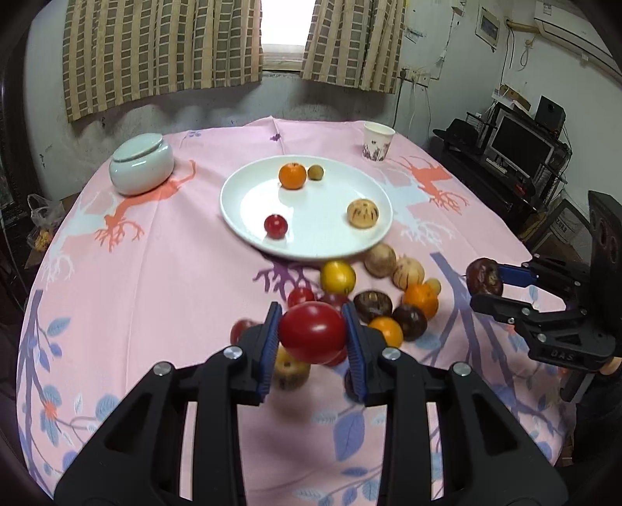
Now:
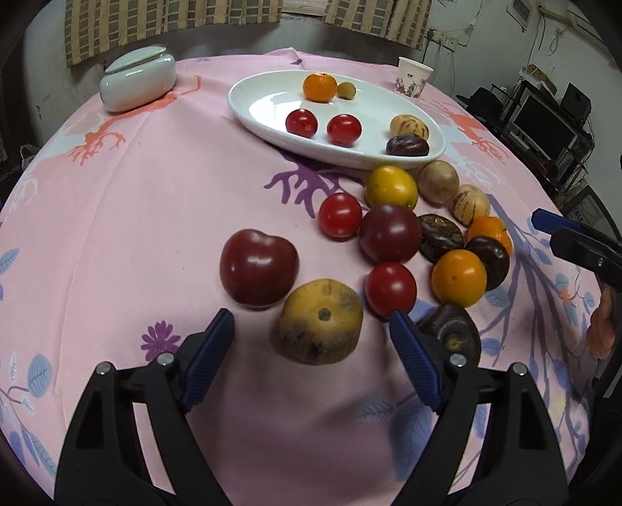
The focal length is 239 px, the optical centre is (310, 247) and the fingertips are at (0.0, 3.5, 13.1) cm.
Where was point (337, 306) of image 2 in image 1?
[294, 360]
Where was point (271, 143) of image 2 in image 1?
[254, 246]
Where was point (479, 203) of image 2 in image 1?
[412, 273]
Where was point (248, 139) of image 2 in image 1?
[238, 242]
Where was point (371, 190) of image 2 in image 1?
[323, 279]
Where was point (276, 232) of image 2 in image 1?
[262, 318]
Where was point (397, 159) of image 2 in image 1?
[345, 249]
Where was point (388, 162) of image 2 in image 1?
[338, 255]
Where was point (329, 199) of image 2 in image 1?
[293, 291]
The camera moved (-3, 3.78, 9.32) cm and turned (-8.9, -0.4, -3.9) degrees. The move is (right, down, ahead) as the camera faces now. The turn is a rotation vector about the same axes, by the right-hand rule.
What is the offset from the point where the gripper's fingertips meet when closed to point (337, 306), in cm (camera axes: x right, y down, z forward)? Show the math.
Match in image 1: (294, 360)
Lens distortion: too large to triangulate
Depth: about 10.4 cm
Right of the camera = (x - centre x) * depth / focal length = (337 - 310) * 10.4 / 239 = 1.2 cm
Down from the camera = (y - centre y) * depth / focal length = (306 - 247) * 10.4 / 239 = 2.6 cm
Offset = (right, down, depth) - fingertips = (1.2, 2.6, 10.4) - (0.0, 3.5, 13.1) = (1.2, -0.9, -2.7) cm
Between the fingers? maybe
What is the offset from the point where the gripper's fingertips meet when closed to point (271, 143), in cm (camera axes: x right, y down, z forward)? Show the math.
Match in image 1: (254, 246)
Lens distortion: too large to triangulate
Depth: about 18.7 cm
Right of the camera: about -3.3 cm
Down from the camera: about -8.7 cm
Offset = (right, down, depth) - fingertips = (-3.3, -8.7, 18.7) - (0.0, 3.5, 13.1) = (-3.3, -12.2, 5.6) cm
Between the fingers? no
